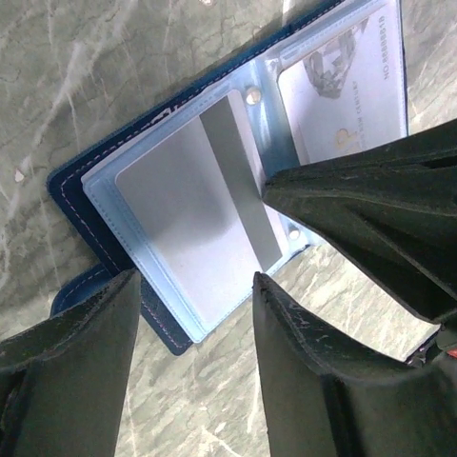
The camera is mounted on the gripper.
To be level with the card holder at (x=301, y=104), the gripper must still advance 0.054 m.
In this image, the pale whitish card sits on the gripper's right.
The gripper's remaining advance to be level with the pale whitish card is 0.062 m.
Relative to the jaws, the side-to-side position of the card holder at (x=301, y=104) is 0.039 m right.
